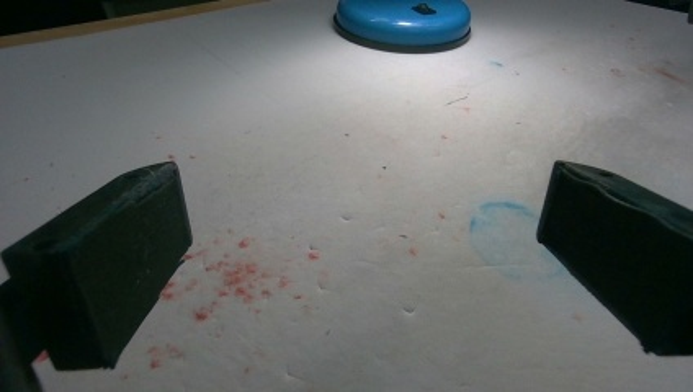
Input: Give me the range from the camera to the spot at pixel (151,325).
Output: The distance between the lens and the spot at pixel (151,325) is 132 mm.
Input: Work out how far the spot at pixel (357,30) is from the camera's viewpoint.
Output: The depth of the spot at pixel (357,30) is 333 mm.
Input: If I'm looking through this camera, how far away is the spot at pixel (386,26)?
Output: The range from the camera to the spot at pixel (386,26) is 321 mm.
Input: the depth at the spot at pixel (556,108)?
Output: Along the camera's viewing axis, the spot at pixel (556,108) is 265 mm out.
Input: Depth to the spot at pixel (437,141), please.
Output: Along the camera's viewing axis, the spot at pixel (437,141) is 228 mm out.
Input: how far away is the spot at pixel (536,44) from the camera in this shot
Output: Seen from the camera, the spot at pixel (536,44) lies at a depth of 355 mm.
